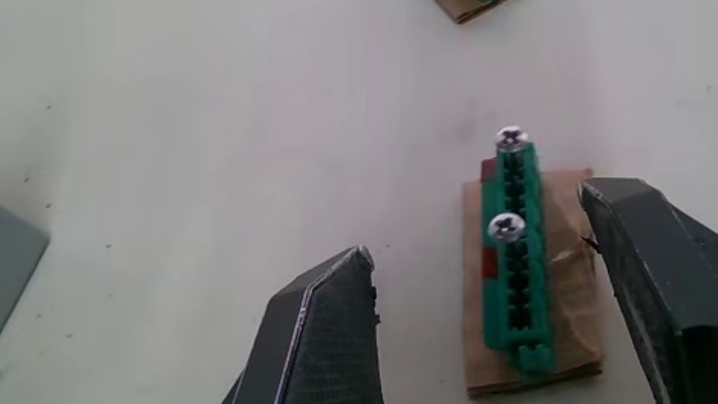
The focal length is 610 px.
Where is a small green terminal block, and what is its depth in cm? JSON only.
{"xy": [513, 239], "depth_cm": 10.1}
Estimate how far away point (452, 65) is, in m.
0.151
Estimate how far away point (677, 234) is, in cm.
7.8
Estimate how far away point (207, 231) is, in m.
0.147
